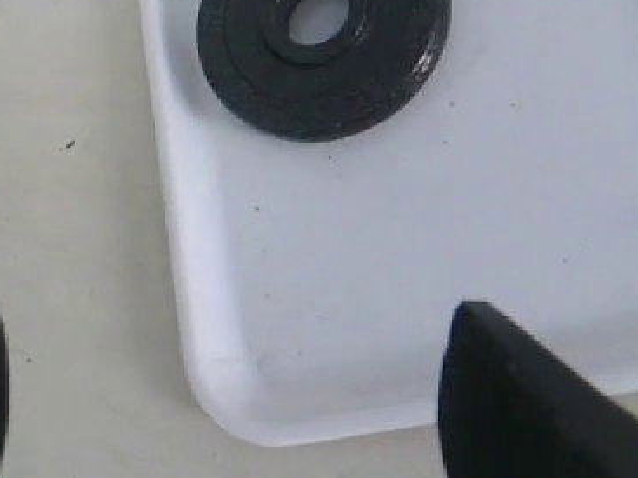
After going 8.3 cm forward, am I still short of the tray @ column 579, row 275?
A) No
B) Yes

B

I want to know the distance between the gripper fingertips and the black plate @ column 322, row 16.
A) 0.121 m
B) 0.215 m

B

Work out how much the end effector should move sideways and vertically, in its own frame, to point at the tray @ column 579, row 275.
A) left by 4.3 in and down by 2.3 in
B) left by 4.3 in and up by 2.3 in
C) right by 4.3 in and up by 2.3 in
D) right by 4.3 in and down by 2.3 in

D

